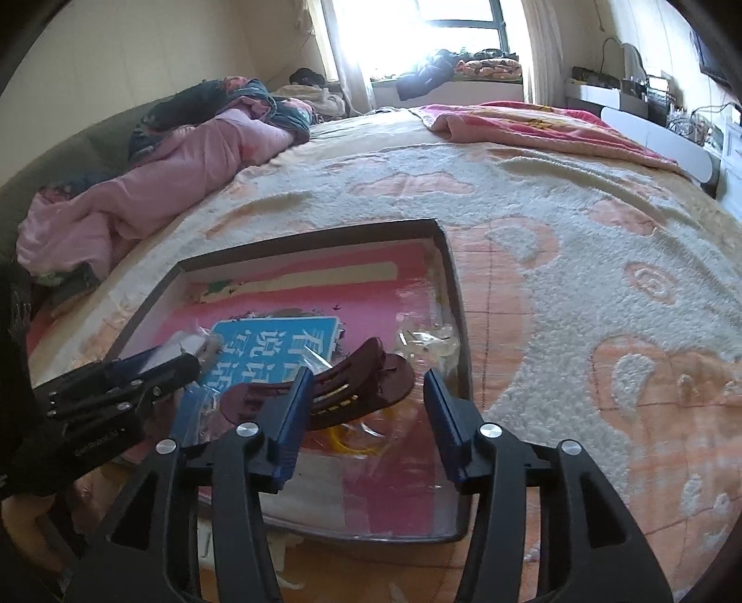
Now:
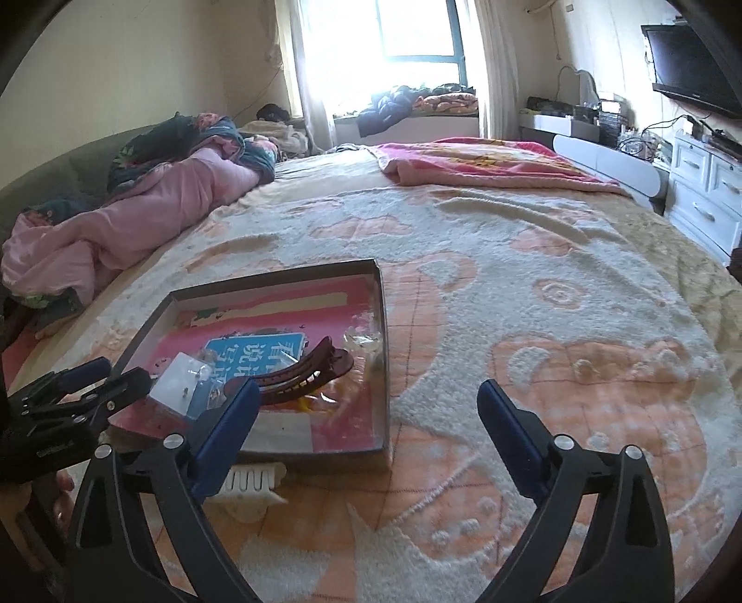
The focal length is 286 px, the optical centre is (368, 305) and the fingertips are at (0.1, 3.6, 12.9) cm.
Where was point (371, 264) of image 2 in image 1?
[432, 224]
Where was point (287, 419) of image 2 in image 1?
[310, 463]
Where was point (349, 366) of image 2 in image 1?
[408, 387]
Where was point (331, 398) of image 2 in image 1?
[375, 430]
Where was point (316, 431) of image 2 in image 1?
[351, 488]
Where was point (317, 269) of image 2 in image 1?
[359, 230]
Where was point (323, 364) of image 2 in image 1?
[369, 383]
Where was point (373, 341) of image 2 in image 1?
[444, 341]
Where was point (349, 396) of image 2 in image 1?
[403, 425]
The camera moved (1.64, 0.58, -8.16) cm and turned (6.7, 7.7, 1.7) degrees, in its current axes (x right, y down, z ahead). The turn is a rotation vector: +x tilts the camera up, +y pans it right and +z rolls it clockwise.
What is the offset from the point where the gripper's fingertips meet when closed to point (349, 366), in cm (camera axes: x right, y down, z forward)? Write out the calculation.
Match in image 1: (408, 387)
Lens distortion: small
With the camera's turn undone = (408, 387) rotated by (-6.7, -7.7, -1.7) degrees = (373, 423)
Shift in y = 423 − 366 = 57 px
Pixels from centre = 423 − 305 = 118 px
Depth = (focal length × move down − pixels from centre × move ahead) / shift = (286 × 0.58 − 118 × (-8.16)) / 57 = (165.88 − (-962.88)) / 57 = 1128.76 / 57 = 19.8 cm
Right of the camera = (x − centre x) × depth / focal length = (349 − 368) × 19.8 / 286 = -1.3 cm
Down from the camera = (y − centre y) × depth / focal length = (366 − 305) × 19.8 / 286 = 4.2 cm
From the fingertips = (right, down, depth) − fingertips = (-1.3, 4.2, 19.8) − (0.1, 3.6, 12.9) = (-1.4, 0.6, 6.9) cm
Between the fingers? no
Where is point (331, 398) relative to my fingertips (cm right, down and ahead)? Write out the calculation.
Match in image 1: (375, 430)
Lens distortion: small
With the camera's turn undone = (375, 430) rotated by (-6.7, -7.7, -1.7) degrees = (340, 473)
Shift in y = 473 − 398 = 75 px
Pixels from centre = 473 − 305 = 168 px
Depth = (focal length × move down − pixels from centre × move ahead) / shift = (286 × 0.58 − 168 × (-8.16)) / 75 = (165.88 − (-1370.88)) / 75 = 1536.76 / 75 = 20.5 cm
Right of the camera ≈ -2.8 cm
Down from the camera ≈ 7.0 cm
From the fingertips = (right, down, depth) − fingertips = (-2.8, 7.0, 20.5) − (0.1, 3.6, 12.9) = (-2.9, 3.4, 7.6) cm
Between the fingers? no
